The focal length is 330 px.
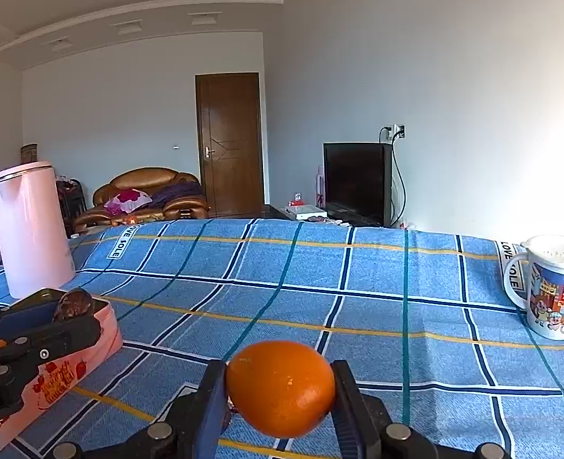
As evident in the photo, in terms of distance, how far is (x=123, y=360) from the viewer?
263 mm

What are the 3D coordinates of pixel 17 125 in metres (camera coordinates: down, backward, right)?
(-1.620, -3.169, -3.531)

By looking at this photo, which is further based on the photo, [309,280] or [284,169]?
[284,169]

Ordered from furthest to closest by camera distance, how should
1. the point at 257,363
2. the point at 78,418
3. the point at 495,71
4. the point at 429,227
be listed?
the point at 429,227, the point at 495,71, the point at 78,418, the point at 257,363

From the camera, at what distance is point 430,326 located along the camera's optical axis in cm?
29.9

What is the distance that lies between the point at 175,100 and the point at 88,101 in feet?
3.950

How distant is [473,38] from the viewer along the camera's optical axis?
3.314ft

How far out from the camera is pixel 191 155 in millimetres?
4239

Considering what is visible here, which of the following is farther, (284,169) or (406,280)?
(284,169)

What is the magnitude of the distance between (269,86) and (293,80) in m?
1.059

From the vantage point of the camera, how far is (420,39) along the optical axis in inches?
52.37

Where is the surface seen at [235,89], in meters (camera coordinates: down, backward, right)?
(-1.996, -4.268, -0.636)

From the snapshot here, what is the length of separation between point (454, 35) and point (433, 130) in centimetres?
49.9

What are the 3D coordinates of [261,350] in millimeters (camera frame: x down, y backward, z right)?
(41, -105, -7)

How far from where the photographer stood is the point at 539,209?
880 mm

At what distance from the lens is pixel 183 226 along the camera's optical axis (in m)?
0.533

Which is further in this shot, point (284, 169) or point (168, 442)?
point (284, 169)

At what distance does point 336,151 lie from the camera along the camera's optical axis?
6.761 ft

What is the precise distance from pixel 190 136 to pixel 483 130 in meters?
3.788

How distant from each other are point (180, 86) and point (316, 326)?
443.5 cm

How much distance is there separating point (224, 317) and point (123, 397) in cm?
15.0

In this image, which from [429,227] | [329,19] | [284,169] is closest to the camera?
[429,227]

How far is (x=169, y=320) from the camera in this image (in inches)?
13.23
